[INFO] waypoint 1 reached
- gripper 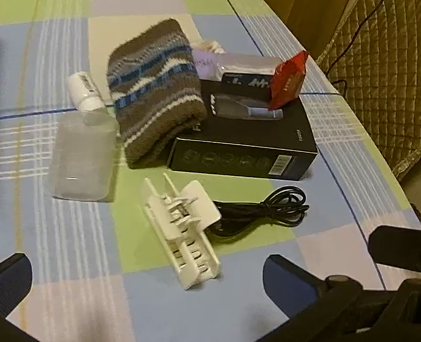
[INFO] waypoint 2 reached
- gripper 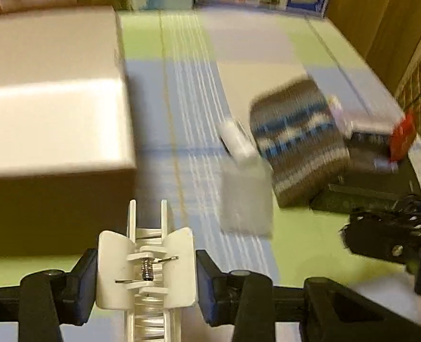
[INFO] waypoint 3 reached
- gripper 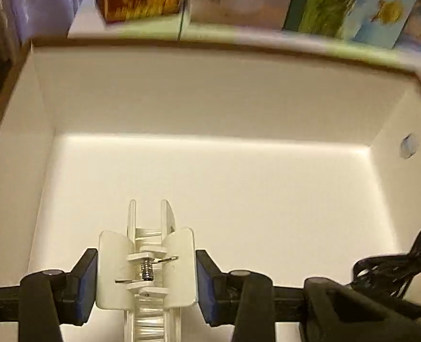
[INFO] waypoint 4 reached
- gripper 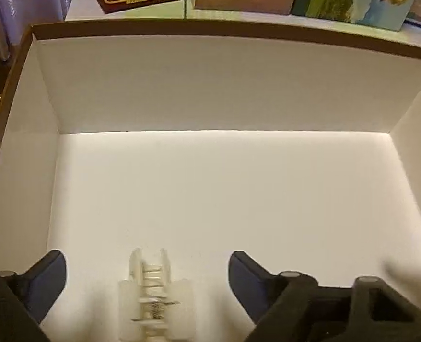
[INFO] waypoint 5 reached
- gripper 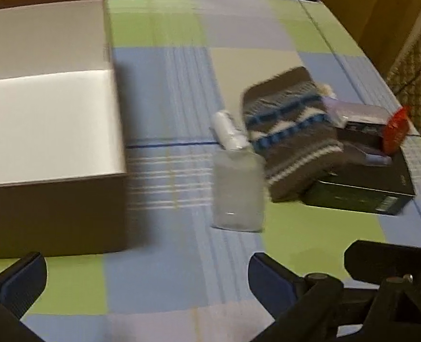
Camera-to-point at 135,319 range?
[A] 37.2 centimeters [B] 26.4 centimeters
B
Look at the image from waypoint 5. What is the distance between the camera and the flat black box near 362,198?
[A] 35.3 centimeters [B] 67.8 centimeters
A
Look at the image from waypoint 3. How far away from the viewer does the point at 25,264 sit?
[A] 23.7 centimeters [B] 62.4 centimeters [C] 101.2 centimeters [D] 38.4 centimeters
A
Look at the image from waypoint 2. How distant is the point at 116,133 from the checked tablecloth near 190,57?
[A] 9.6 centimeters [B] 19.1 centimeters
B
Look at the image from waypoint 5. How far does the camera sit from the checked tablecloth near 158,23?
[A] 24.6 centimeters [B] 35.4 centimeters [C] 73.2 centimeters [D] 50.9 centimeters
D
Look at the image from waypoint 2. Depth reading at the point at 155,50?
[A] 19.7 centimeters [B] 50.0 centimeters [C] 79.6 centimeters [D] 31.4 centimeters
B
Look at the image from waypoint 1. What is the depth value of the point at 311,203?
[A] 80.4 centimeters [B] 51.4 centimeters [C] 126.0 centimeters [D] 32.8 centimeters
D
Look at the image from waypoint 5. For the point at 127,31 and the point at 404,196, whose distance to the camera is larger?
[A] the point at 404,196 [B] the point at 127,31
B
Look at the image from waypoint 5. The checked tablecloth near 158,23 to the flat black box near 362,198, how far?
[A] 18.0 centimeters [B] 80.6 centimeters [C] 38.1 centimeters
C
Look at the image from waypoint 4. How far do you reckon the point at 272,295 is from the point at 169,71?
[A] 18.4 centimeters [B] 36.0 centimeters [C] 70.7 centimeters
A
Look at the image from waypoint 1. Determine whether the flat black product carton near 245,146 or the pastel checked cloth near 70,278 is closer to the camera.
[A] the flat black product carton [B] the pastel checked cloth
B
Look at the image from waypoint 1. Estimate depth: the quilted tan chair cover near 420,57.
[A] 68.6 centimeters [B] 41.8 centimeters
A
